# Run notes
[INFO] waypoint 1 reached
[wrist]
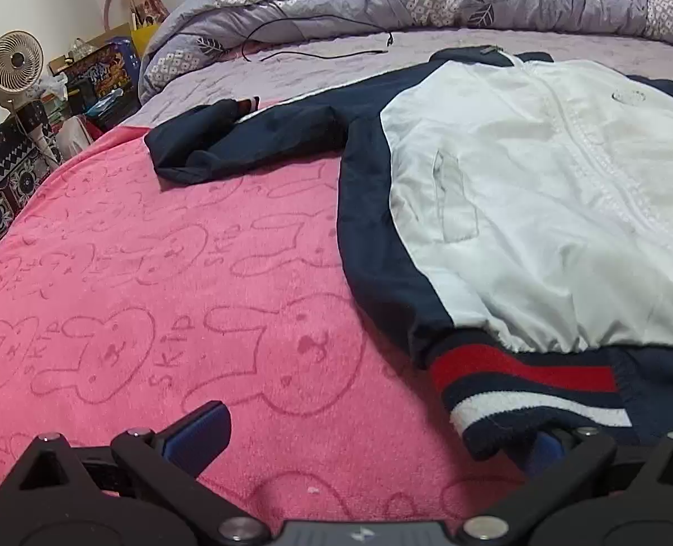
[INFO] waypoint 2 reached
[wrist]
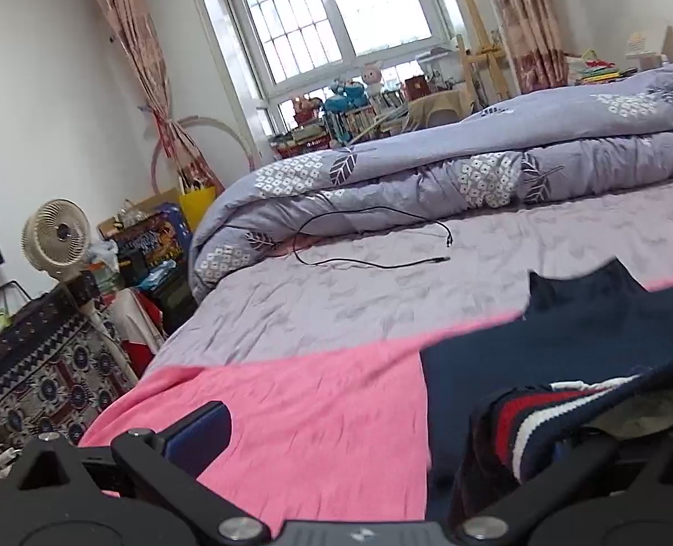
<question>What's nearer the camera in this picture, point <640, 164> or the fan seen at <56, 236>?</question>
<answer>point <640, 164></answer>
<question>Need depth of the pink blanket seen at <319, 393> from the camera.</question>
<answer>about 50 centimeters</answer>
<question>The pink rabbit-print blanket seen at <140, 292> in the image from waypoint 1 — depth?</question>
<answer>about 28 centimeters</answer>
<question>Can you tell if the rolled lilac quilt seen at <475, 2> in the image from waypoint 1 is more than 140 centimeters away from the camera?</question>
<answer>no</answer>
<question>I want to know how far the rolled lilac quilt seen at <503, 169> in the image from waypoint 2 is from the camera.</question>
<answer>about 86 centimeters</answer>
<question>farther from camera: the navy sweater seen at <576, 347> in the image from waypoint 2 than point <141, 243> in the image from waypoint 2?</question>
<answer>no</answer>
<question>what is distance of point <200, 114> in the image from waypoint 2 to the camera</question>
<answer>about 237 centimeters</answer>
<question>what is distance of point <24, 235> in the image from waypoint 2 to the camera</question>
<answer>about 117 centimeters</answer>
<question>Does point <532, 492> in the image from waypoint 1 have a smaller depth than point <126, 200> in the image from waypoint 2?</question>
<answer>yes</answer>
